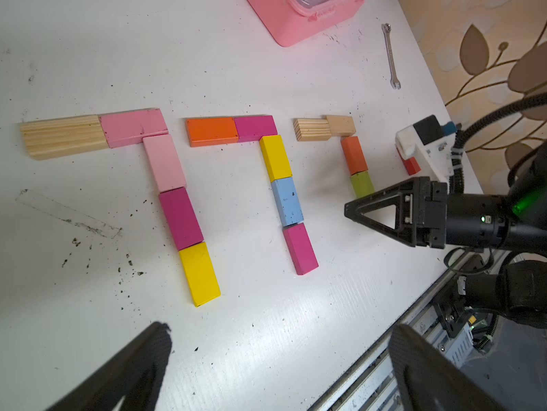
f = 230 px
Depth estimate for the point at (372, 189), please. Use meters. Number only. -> 0.394
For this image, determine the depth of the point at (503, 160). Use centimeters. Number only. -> 55.9
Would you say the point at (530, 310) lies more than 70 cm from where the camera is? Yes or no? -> No
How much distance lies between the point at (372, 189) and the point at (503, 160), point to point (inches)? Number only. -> 17.7
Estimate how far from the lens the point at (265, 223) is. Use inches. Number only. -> 12.0
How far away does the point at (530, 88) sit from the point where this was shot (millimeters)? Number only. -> 491
